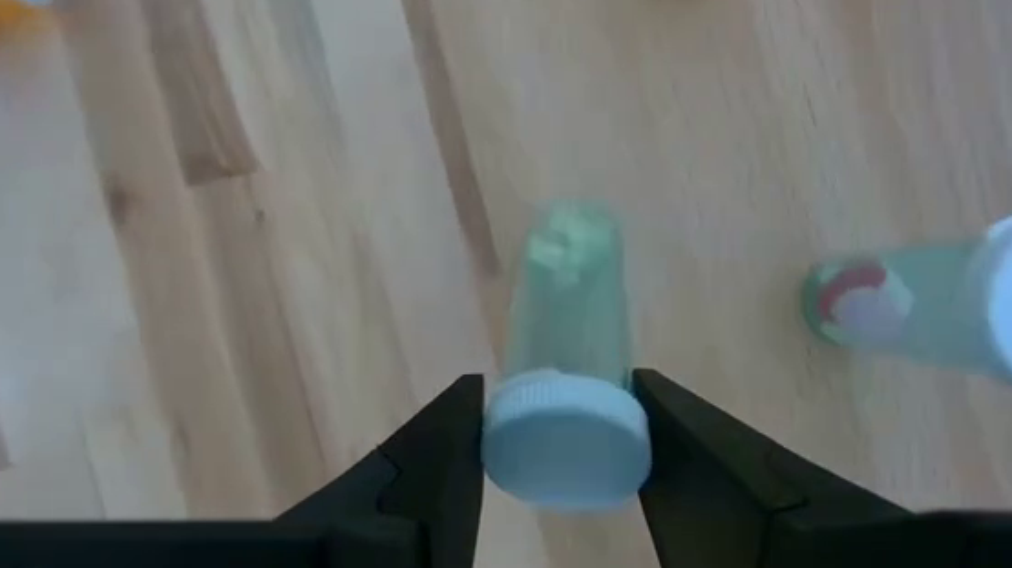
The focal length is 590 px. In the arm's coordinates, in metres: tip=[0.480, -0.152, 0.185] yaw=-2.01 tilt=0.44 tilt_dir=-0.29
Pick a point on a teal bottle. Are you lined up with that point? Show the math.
Teal bottle: at (559, 313)
Where the gripper would land: (555, 397)
Offset right in the image ≈ 0.000 m
Offset up in the image ≈ 0.016 m
Image right, in the arm's axes = (cos(yaw), sin(yaw)) = (cos(-2.01), sin(-2.01)) = (-0.425, -0.905)
Image up, in the arm's axes = (-sin(yaw), cos(yaw)) = (0.905, -0.425)
Move = offset right * image right + offset up * image up = 0.000 * (-0.425, -0.905) + 0.016 * (0.905, -0.425) = (0.014, -0.007) m
Target = tip + move = (0.480, -0.152) + (0.014, -0.007) = (0.494, -0.159) m
Distance to move = sqrt(0.014^2 + (-0.007)^2) = 0.016 m
Lined up (within 0.02 m)? 0.016 < 0.02, so yes
